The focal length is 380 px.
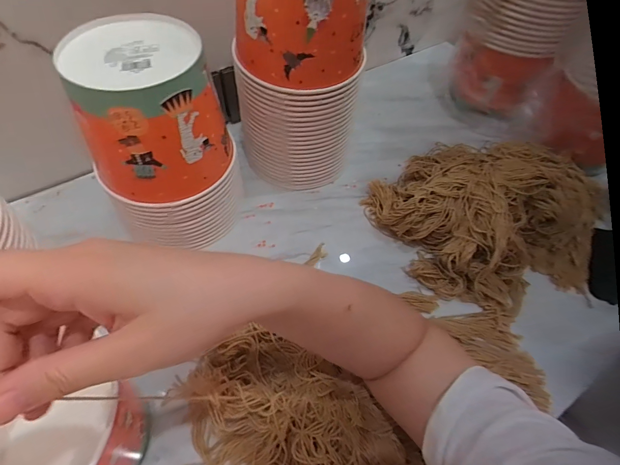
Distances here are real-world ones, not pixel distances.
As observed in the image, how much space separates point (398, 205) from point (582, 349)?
311mm

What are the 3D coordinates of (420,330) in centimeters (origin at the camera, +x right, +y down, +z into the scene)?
(10.1, 9.0, 34.6)

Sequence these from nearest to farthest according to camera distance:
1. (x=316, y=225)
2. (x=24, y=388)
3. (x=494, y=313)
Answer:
(x=24, y=388), (x=494, y=313), (x=316, y=225)

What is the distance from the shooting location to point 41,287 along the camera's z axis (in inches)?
6.30

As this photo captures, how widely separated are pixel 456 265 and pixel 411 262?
0.190 ft

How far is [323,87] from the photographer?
0.424 metres

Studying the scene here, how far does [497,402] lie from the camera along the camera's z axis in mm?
290

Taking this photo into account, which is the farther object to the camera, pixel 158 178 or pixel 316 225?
pixel 316 225

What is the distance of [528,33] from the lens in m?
0.696

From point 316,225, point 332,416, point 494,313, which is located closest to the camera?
point 332,416

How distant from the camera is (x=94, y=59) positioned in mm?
353

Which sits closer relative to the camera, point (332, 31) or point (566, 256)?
point (332, 31)

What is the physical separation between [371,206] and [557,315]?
0.279 meters

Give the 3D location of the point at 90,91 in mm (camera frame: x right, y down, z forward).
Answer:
(-185, -119, 318)

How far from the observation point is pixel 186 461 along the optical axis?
36.3 cm

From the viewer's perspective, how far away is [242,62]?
1.428 feet

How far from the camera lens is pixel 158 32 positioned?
0.379 m

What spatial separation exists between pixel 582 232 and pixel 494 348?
0.201 metres

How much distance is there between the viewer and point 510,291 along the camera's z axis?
0.469 meters

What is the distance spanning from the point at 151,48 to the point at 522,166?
45.2cm

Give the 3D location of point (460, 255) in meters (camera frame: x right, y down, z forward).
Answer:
(0.183, 0.028, 0.456)
